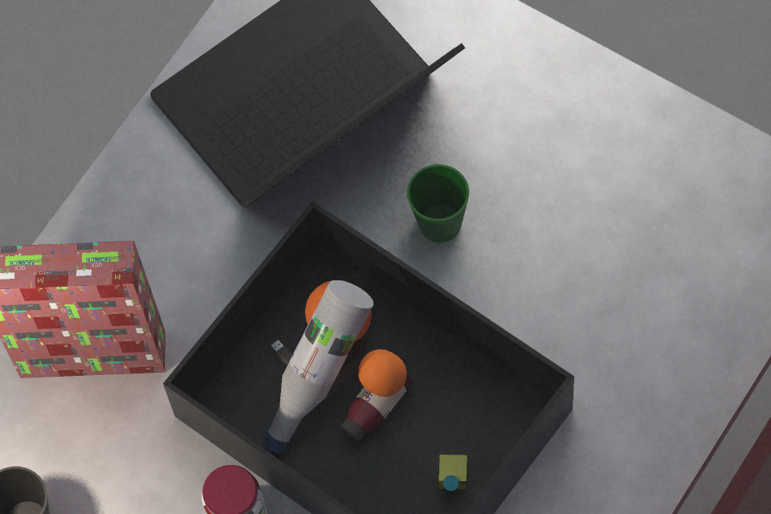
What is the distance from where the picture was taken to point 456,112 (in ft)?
11.24

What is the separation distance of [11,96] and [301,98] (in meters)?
1.15

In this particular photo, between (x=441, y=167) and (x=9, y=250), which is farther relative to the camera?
(x=441, y=167)

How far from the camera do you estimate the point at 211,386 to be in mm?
3287

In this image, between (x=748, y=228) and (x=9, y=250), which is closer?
(x=9, y=250)

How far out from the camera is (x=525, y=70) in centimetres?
344.4

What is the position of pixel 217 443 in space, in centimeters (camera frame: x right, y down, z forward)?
(-21.0, 23.3, 324.4)

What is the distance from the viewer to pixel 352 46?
345.7cm

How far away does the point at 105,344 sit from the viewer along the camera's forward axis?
320.5 cm

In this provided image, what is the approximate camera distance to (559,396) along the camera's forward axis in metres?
3.14

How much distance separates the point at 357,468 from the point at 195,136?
19.97 inches

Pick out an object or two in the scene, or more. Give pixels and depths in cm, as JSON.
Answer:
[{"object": "block", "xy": [454, 469], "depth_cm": 319.3}, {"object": "USB stick", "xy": [282, 352], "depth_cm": 329.0}]

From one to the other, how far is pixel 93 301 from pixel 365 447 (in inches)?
15.98

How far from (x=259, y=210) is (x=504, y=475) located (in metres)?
0.51

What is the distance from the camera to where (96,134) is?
440.8 centimetres

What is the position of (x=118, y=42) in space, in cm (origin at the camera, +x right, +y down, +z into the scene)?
(-45.9, -36.8, 447.5)

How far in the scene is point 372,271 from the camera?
330.7 cm
